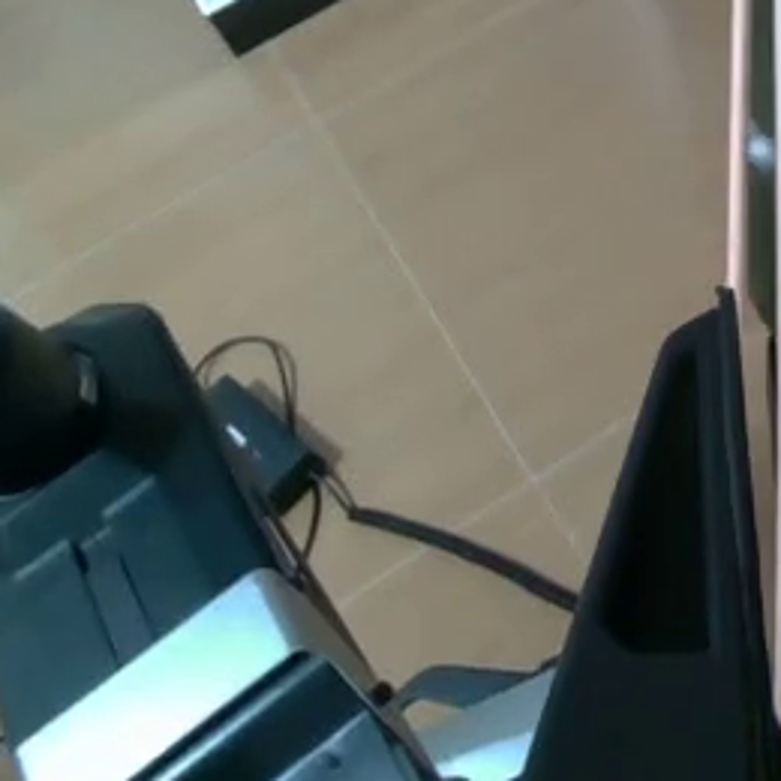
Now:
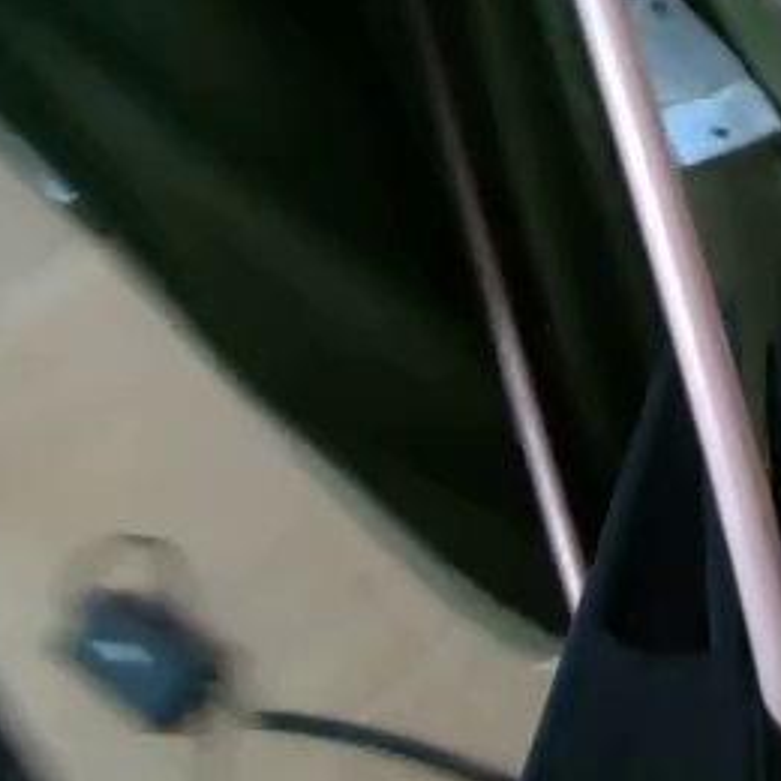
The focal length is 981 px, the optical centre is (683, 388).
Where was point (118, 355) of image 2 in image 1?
[258, 174]
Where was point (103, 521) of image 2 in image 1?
[230, 322]
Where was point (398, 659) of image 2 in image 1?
[489, 481]
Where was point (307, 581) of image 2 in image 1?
[413, 400]
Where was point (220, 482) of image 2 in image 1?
[342, 300]
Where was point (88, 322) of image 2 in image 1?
[233, 140]
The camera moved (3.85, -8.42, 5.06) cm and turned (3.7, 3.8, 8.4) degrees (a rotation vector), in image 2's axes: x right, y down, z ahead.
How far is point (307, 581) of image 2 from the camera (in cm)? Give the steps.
In image 1: (413, 400)
Lens distortion: small
Without the rotation = (413, 400) rotated by (-3.7, -3.8, -8.4) degrees = (350, 509)
Parallax in y = 509 - 581 = -72 px
Pixels from centre = 509 - 388 = 121 px
Depth = (focal length × move down - pixels from centre × move ahead) / parallax = (981 × (-8.42) - 121 × 5.06) / (-72) = (-8260.02 - 612.26) / (-72) = -8872.28 / (-72) = 123.2 cm
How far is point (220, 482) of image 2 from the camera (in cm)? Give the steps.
In image 1: (342, 300)
Lens distortion: small
Without the rotation = (342, 300) rotated by (-3.7, -3.8, -8.4) degrees = (263, 419)
Parallax in y = 419 - 482 = -63 px
Pixels from centre = 419 - 388 = 31 px
Depth = (focal length × move down - pixels from centre × move ahead) / parallax = (981 × (-8.42) - 31 × 5.06) / (-63) = (-8260.02 - 156.86) / (-63) = -8416.88 / (-63) = 133.6 cm
